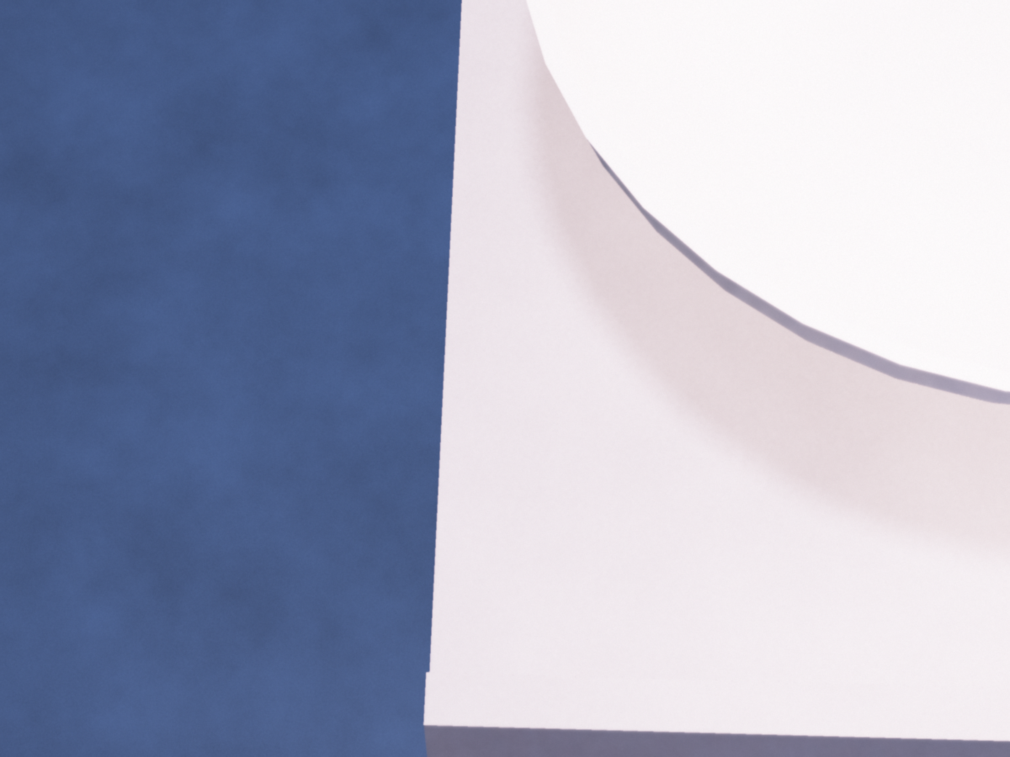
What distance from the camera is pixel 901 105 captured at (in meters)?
0.380

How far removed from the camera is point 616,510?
1.140 feet

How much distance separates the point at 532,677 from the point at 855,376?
76 mm

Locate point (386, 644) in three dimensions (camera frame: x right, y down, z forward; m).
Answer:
(-0.051, 0.116, 0.939)

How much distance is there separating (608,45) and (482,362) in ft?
0.186

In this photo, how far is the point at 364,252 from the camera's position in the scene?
1033 millimetres

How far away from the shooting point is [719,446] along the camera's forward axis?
353mm

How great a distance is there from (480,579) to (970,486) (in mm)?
81

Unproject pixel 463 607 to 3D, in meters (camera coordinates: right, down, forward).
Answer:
(-0.007, 0.036, 0.340)

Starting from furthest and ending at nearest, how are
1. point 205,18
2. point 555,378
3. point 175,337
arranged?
point 205,18 > point 175,337 > point 555,378

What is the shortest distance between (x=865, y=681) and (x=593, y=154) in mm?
106

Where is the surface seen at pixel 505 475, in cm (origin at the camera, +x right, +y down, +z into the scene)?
(0.0, 1.6, 35.1)

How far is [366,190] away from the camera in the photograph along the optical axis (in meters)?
1.050

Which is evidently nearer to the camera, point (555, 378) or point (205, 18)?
point (555, 378)

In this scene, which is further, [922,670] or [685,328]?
[685,328]

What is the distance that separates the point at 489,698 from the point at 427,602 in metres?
0.619

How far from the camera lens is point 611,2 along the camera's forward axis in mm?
366

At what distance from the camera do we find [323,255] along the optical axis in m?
1.033

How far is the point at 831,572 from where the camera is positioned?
0.342 m

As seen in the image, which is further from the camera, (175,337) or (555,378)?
(175,337)

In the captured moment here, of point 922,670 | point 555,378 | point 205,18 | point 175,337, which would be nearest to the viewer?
point 922,670

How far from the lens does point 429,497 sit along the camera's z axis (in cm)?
97.3

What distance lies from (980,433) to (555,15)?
0.319ft
